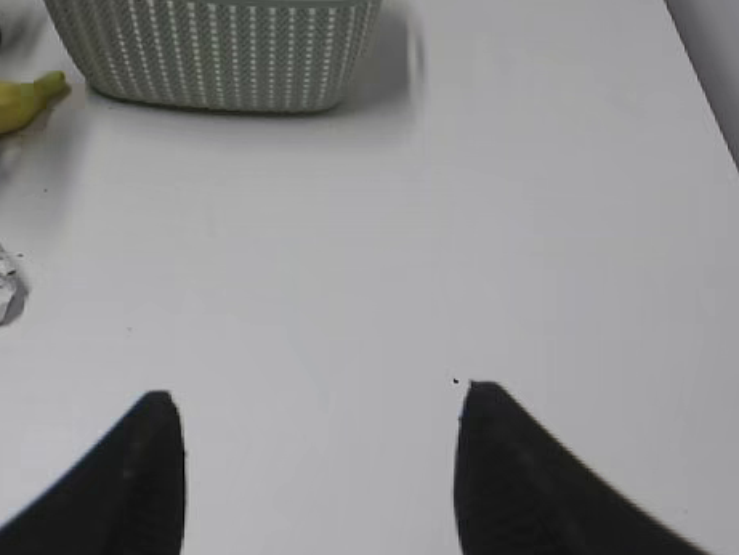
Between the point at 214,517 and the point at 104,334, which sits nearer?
the point at 214,517

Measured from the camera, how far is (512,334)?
40.3 cm

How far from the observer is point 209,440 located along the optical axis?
0.352 meters

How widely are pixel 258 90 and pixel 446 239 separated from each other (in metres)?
0.146

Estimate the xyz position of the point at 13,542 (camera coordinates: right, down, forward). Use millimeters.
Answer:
(-35, 26, 76)

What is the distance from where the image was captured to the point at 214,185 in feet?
1.481

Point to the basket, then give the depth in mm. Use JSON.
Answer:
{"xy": [218, 26], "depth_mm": 429}

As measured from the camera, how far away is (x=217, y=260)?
0.417m

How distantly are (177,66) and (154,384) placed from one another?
194 millimetres

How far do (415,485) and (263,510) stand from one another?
0.067 metres

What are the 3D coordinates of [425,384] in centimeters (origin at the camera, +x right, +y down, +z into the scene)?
(2.7, 5.1, 37.9)

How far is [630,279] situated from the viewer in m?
0.432

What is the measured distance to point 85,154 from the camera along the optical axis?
1.506 ft

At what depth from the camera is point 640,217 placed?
0.463m

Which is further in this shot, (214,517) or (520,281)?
(520,281)

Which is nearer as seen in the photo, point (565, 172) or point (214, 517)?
point (214, 517)

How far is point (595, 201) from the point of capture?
0.467 meters

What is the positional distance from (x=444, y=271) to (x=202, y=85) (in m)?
0.183
